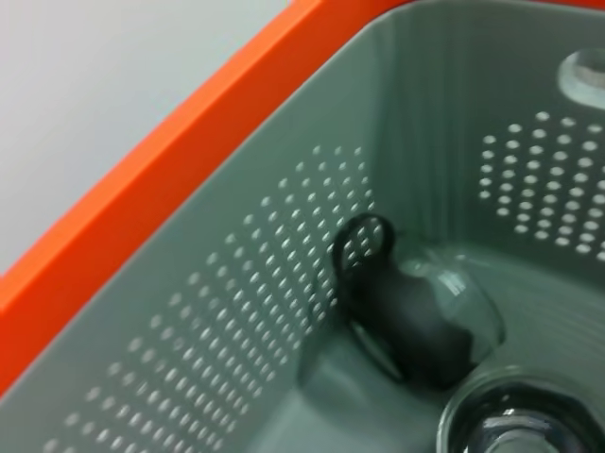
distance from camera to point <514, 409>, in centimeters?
27.1 centimeters.
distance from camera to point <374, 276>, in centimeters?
27.0 centimeters.
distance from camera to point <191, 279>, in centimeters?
20.7 centimeters.
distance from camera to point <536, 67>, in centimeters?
22.2 centimeters.
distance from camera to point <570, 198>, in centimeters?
26.6 centimeters.
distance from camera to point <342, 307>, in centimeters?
29.3 centimeters.
